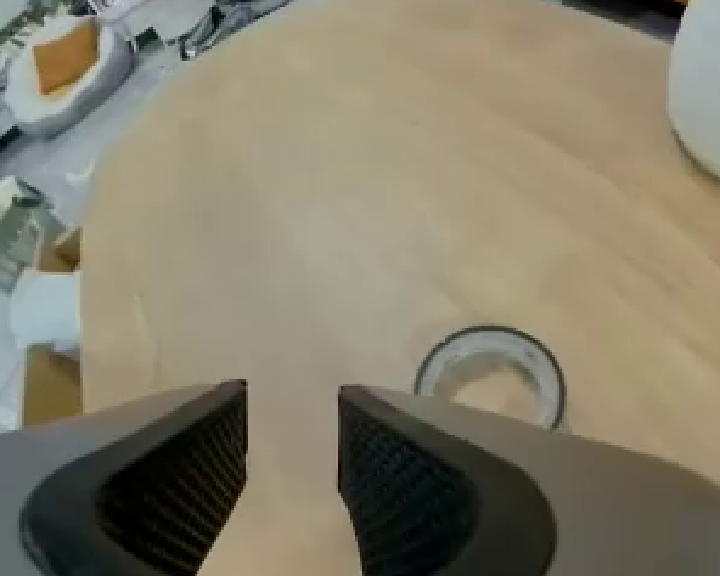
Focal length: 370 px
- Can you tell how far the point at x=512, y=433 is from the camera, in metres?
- 0.094 metres
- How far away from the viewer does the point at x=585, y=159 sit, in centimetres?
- 19.7 centimetres
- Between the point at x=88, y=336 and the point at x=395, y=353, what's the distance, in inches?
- 8.5 inches
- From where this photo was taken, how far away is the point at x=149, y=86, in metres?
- 1.531 metres
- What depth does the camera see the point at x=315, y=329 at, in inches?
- 7.6 inches
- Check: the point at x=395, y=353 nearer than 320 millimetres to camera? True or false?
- true
